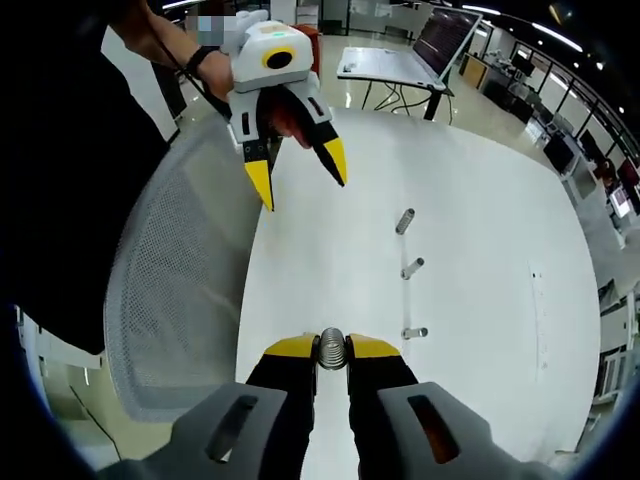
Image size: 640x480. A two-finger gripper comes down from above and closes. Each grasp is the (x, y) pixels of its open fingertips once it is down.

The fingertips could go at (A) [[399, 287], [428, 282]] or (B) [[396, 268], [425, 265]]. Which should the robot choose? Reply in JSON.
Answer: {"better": "B", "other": "slips"}

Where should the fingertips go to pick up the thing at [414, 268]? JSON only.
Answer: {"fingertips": [[403, 260], [418, 278]]}

